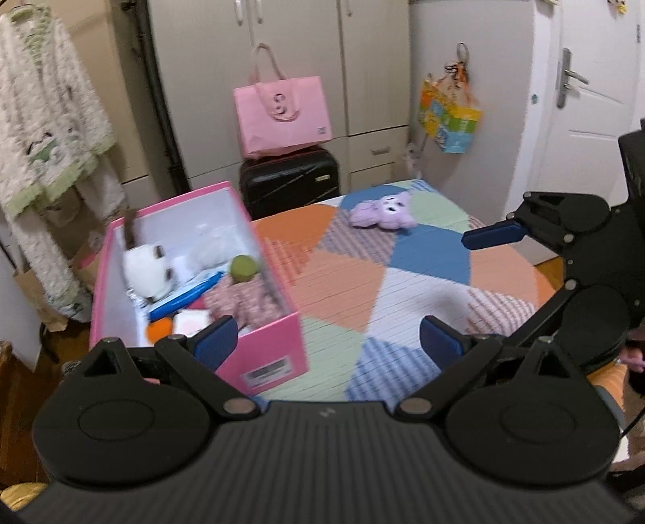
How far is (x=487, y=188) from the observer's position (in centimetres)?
100.1

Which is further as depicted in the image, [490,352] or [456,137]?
[456,137]

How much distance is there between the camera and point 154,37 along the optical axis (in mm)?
700

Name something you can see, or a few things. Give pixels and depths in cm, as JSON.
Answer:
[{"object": "patchwork table", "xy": [343, 282], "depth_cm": 41.4}]

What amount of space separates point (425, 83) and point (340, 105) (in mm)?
362

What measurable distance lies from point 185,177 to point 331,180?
0.58 metres

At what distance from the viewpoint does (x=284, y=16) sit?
2.761 feet

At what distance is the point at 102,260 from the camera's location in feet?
1.00

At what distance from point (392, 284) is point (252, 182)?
28.70 inches

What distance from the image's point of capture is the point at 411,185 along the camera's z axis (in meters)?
0.61

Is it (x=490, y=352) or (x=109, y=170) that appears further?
(x=109, y=170)

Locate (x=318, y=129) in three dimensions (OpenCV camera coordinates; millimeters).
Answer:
(-25, -425, 1016)

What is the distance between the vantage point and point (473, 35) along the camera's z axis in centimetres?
77.0

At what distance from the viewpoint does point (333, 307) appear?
38.2 cm

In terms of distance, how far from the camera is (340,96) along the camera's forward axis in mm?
1130

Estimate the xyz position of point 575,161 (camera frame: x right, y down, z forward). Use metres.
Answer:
(1.016, -0.354, 0.871)

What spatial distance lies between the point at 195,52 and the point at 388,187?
2.684 ft
